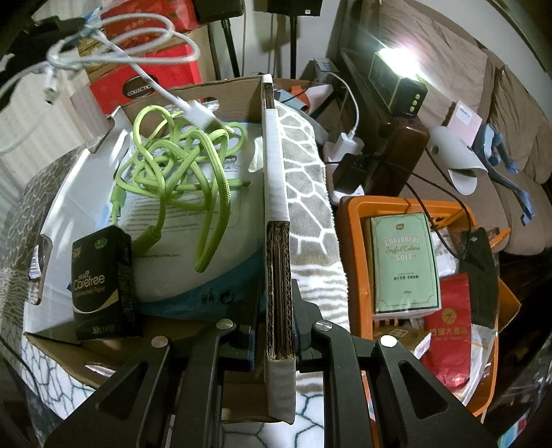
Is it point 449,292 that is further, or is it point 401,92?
point 401,92

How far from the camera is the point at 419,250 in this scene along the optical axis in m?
0.206

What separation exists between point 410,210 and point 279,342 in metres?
0.274

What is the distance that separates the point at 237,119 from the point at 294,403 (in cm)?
25.0

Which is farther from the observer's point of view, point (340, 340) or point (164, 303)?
point (164, 303)

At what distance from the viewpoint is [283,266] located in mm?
86

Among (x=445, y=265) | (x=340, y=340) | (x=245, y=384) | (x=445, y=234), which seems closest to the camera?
(x=340, y=340)

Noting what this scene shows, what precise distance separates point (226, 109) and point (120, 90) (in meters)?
0.511

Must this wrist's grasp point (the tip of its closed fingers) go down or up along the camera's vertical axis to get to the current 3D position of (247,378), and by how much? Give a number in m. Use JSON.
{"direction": "down", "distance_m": 0.054}

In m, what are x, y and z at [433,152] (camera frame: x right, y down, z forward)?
(0.476, -0.225, 0.458)

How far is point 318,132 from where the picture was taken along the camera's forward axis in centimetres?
47.5

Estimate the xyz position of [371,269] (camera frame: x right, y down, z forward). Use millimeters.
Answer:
(117, 47, 226)

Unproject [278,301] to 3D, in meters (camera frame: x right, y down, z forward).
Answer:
(0.003, 0.029, 0.083)

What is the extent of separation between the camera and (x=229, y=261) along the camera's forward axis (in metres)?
0.133

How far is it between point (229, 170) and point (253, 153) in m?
0.029

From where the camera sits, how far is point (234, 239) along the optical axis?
0.139 metres

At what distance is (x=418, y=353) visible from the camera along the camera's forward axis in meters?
0.163

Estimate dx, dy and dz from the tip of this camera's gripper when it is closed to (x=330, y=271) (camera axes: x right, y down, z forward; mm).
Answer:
(43, -5, 23)

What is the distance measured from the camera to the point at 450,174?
0.411 metres

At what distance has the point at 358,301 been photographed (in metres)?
0.201

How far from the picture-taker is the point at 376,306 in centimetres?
20.2

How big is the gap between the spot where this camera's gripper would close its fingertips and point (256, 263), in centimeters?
1.9

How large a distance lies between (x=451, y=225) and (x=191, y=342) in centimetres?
40.3

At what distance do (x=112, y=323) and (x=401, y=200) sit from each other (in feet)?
1.099

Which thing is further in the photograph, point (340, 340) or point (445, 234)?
point (445, 234)

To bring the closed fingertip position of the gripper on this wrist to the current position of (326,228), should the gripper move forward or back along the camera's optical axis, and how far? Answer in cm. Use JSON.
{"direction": "forward", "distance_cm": 4.1}

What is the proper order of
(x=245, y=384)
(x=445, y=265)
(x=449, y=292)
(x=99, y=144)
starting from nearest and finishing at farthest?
(x=245, y=384) < (x=99, y=144) < (x=449, y=292) < (x=445, y=265)
